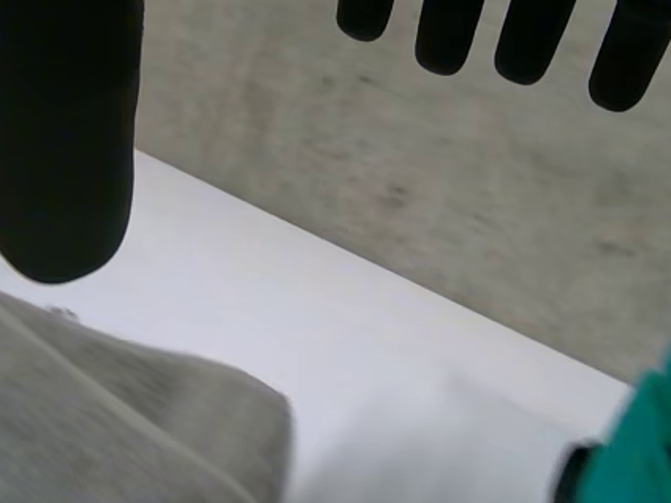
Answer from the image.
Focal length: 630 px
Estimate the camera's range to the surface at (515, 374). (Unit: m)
~0.47 m

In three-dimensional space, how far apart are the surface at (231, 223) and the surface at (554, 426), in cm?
~32 cm

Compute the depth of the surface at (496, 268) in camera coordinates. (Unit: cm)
~59 cm

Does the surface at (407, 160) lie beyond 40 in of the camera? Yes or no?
no

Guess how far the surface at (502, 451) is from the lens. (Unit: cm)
~34 cm

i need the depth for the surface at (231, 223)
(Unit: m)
~0.57 m

